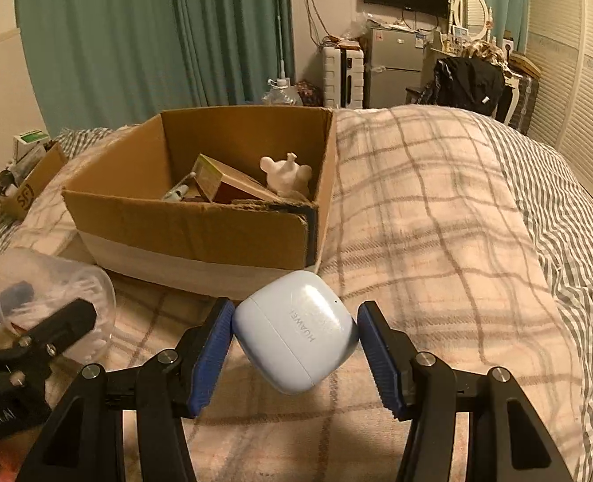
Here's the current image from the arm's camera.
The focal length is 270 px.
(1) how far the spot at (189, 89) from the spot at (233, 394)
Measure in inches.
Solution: 98.9 in
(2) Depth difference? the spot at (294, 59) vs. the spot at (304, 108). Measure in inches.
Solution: 64.2 in
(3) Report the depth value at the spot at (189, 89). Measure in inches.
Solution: 79.2 in
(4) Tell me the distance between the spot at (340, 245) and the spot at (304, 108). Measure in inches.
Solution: 6.1 in
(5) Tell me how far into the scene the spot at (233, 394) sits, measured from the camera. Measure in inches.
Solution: 6.0 in
